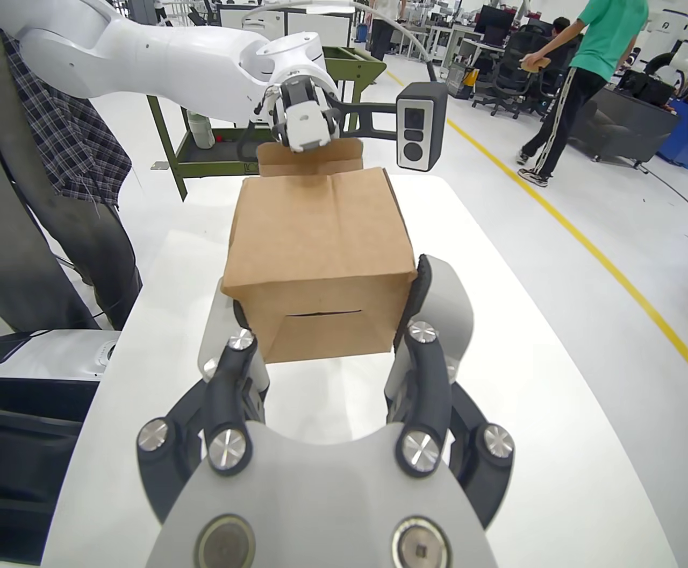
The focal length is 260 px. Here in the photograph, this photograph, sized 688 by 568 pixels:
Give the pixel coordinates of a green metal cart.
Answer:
[215,155]

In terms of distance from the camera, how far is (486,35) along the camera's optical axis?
359.3 cm

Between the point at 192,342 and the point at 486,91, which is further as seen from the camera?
the point at 486,91

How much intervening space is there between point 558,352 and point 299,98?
43.9 cm

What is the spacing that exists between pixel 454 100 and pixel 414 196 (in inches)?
188.87

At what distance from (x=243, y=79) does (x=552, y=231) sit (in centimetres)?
234.0

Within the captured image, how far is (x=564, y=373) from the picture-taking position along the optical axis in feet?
1.037

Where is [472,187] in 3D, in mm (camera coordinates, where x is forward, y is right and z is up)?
(2182, 1203, 744)

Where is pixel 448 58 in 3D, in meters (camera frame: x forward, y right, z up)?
(4.401, 2.074, 3.899)

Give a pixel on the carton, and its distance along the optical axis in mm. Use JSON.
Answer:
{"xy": [316, 236], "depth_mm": 112}

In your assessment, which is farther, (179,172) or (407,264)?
(179,172)

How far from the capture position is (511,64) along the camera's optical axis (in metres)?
3.322

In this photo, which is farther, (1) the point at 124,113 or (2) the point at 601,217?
(1) the point at 124,113

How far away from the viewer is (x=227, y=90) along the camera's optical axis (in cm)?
26.5

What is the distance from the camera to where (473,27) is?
3734mm

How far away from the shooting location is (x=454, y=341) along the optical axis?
0.273ft

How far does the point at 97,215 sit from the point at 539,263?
213.8cm

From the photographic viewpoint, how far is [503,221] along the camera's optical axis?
73.37 inches

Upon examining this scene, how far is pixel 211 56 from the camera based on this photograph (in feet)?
0.805
